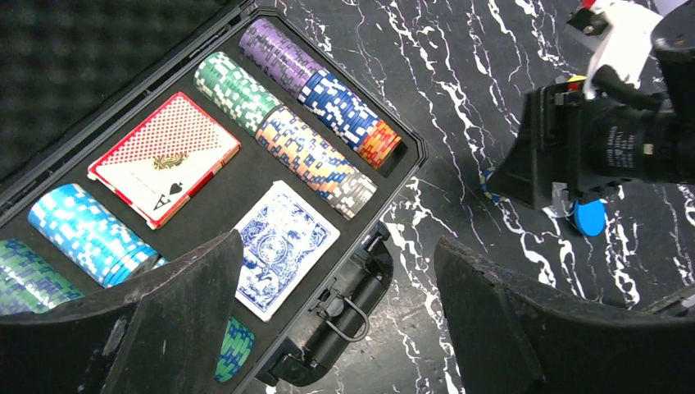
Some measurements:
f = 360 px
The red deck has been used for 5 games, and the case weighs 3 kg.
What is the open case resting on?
a black surface with white veins

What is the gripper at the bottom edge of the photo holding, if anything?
The gripper at the bottom edge isn't holding anything between its open fingers.

Do you know how far the fingertips are from the blue deck at pixel (282, 241) in centimeters? Tell me briefly.
13.5 cm.

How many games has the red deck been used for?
5 games

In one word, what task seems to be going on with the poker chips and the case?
packing

In the approach direction, what's the distance between the fingertips and the red deck at pixel (164, 157) in centimeters? Tell me briefly.
11.4 cm more.

